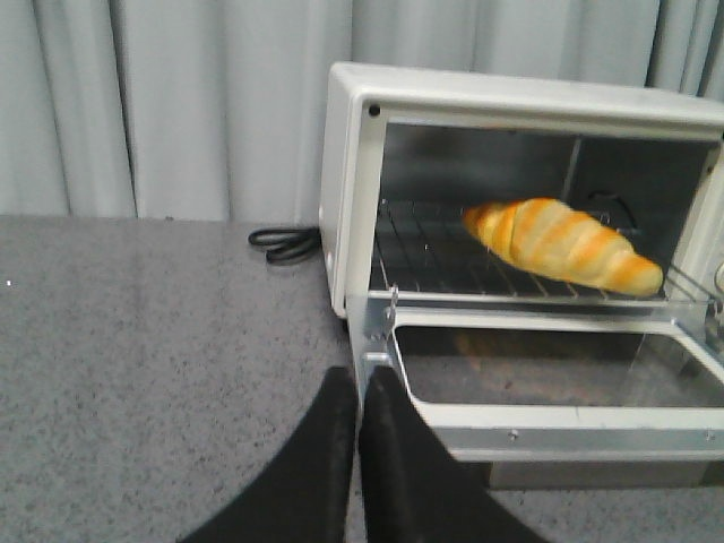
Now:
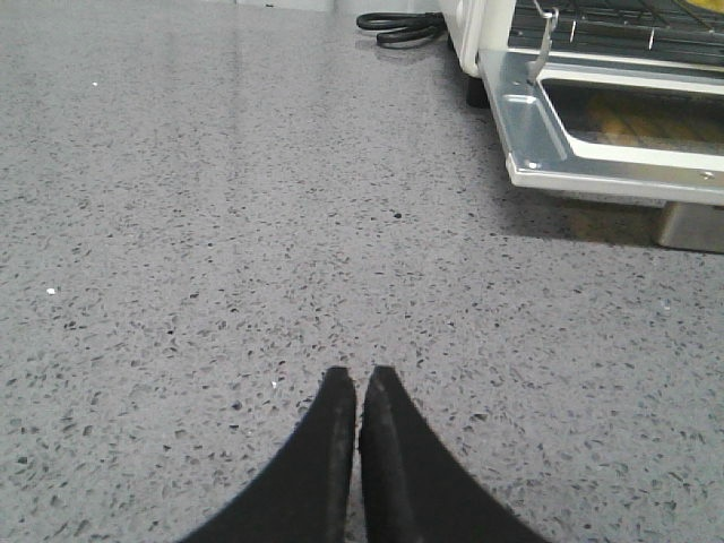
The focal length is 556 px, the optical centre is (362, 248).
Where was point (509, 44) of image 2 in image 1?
[370, 287]
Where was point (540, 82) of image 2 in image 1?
[394, 332]
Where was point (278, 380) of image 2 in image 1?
out of view
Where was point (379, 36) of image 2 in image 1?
[268, 254]
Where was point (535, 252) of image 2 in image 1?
hidden
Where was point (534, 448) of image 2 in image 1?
out of view
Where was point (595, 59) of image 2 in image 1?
[438, 298]
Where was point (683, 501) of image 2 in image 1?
out of view
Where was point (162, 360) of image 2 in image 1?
out of view
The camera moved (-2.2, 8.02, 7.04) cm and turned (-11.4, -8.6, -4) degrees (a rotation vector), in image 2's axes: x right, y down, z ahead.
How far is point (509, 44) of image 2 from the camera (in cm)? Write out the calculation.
Same point in image 1: (370, 287)
Lens distortion: small
With the camera's turn undone = (370, 287) rotated by (11.4, 8.6, 4) degrees = (456, 179)
Disparity in y = 179 - 44 = 135 px
Pixels from centre = 179 - 248 = -69 px
Depth = (focal length × move down - pixels from centre × move ahead) / disparity = (556 × 8.02 - (-69) × 7.04) / 135 = (4459.12 - (-485.76)) / 135 = 4944.88 / 135 = 36.6 cm
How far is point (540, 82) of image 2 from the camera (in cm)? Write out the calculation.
Same point in image 1: (394, 332)
Lens distortion: small
With the camera's turn undone = (394, 332) rotated by (11.4, 8.6, 4) degrees = (476, 226)
Disparity in y = 226 - 82 = 144 px
Pixels from centre = 226 - 248 = -22 px
Depth = (focal length × move down - pixels from centre × move ahead) / disparity = (556 × 8.02 - (-22) × 7.04) / 144 = (4459.12 - (-154.88)) / 144 = 4614 / 144 = 32.0 cm
